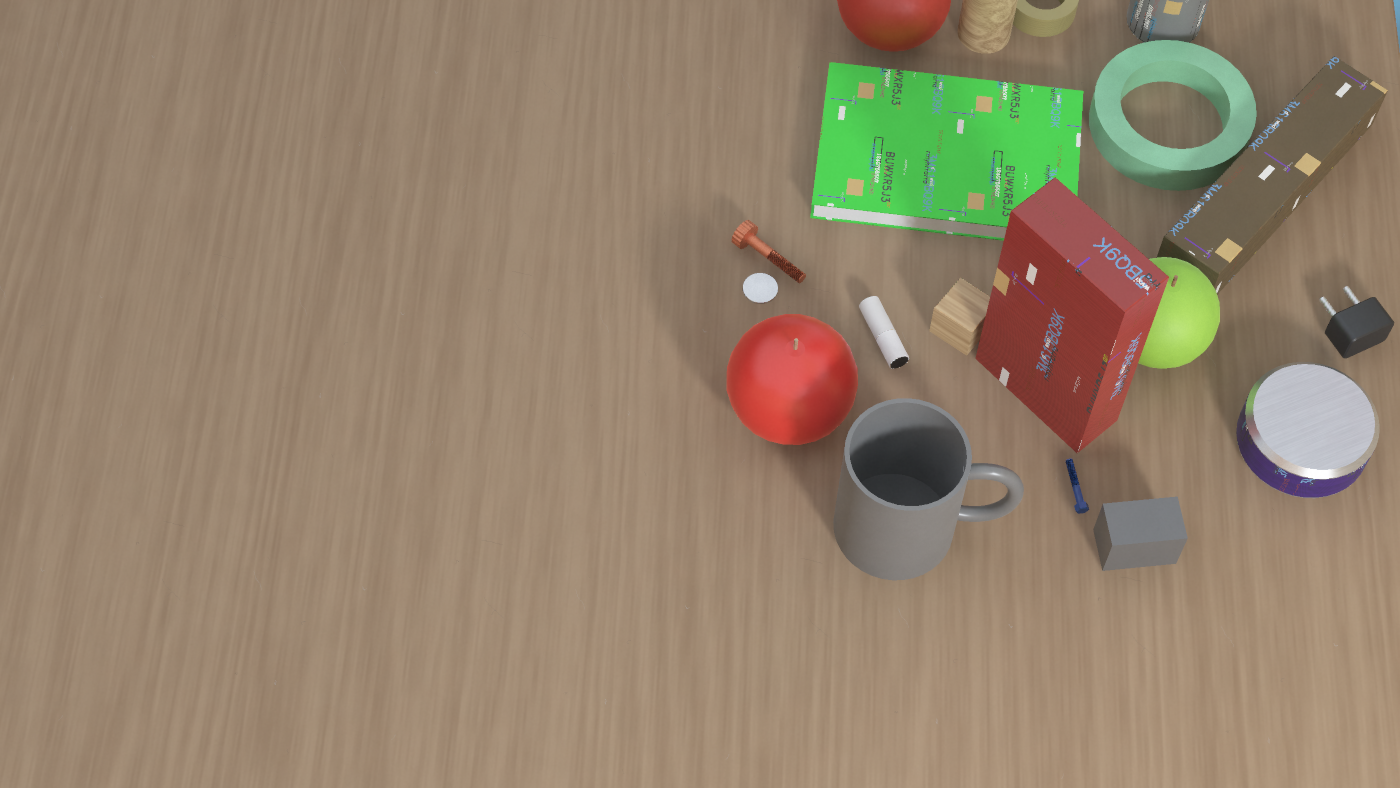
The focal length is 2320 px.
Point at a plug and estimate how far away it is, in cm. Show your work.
Location: (1357, 325)
Edge pixels: (1325, 331), (1381, 306)
Apparent span = sqrt((1381 - 1325)^2 + (331 - 306)^2) = 61 px
True span: about 3.9 cm
Distance from the camera = focal length * true span / apparent span = 2320 * 3.9 / 61 = 148.3 cm
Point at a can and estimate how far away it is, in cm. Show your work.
Location: (1307, 429)
Edge pixels: (1246, 399), (1368, 460)
Apparent span = sqrt((1368 - 1246)^2 + (460 - 399)^2) = 136 px
True span: about 8.4 cm
Distance from the camera = focal length * true span / apparent span = 2320 * 8.4 / 136 = 143.3 cm
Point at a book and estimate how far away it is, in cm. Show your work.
Location: (940, 149)
Edge pixels: (820, 140), (1078, 169)
Apparent span = sqrt((1078 - 820)^2 + (169 - 140)^2) = 260 px
True span: about 17.7 cm
Distance from the camera = focal length * true span / apparent span = 2320 * 17.7 / 260 = 157.9 cm
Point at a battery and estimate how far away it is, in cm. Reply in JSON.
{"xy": [884, 332], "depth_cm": 151.8}
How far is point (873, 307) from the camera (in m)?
1.53
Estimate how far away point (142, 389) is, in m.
1.50
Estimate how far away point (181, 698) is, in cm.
139.8
